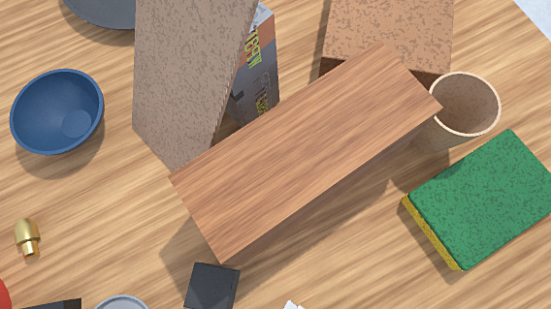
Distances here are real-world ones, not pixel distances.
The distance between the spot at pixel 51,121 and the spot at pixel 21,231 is 10.8 cm.
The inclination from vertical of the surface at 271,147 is 90°.
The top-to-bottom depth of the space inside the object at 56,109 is 3.4 cm.
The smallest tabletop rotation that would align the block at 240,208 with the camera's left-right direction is 35°.
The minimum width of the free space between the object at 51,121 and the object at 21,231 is 5.9 cm.
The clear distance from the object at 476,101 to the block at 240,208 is 0.4 cm.
